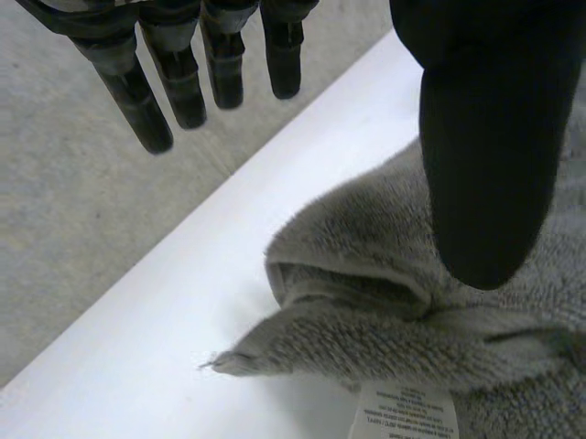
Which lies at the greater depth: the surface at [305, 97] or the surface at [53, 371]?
The surface at [305, 97]
